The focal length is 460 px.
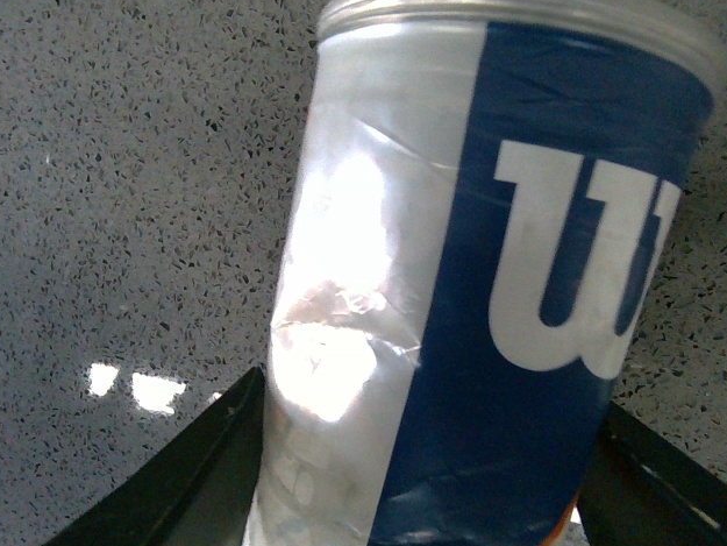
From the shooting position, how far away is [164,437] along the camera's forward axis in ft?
0.57

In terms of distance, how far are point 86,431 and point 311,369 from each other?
154mm

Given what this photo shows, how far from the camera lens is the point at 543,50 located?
0.202 ft

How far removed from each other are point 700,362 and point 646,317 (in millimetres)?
18

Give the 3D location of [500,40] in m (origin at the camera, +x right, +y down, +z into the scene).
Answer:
(0.019, -0.031, 0.063)

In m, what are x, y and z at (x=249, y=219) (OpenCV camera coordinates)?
(-0.037, -0.018, 0.153)

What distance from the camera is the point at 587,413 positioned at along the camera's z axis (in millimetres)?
76

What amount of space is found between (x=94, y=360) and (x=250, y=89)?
0.12m

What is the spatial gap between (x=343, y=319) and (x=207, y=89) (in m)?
0.11

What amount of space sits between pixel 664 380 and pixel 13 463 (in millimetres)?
253

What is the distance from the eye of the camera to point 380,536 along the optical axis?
0.247ft

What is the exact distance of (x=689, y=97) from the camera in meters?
0.06

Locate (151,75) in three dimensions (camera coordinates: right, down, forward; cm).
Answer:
(-7.2, -6.7, 15.7)

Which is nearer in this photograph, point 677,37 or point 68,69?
point 677,37

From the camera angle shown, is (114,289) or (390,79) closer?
(390,79)

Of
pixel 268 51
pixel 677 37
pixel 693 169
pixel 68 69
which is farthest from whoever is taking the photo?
pixel 68 69

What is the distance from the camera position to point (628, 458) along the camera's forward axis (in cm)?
7.1

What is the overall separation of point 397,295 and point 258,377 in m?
0.04

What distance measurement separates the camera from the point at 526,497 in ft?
0.25

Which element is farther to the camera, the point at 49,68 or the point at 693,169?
the point at 49,68

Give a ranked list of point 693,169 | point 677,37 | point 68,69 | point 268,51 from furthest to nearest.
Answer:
point 68,69 → point 268,51 → point 693,169 → point 677,37

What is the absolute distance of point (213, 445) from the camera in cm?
7.3

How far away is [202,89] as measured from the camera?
0.15m
